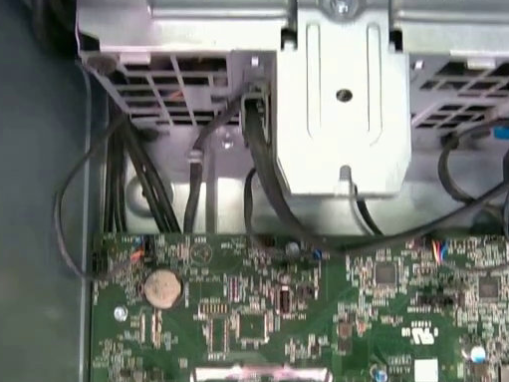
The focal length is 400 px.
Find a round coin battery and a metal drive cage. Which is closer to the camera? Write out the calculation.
Round coin battery: at (163, 285), depth ≈ 21.3 cm
Metal drive cage: at (342, 105), depth ≈ 14.2 cm
Comparison: 14.2 < 21.3
Answer: metal drive cage
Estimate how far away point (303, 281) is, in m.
0.220
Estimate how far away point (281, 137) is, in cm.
14.1
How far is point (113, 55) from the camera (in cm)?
14.9
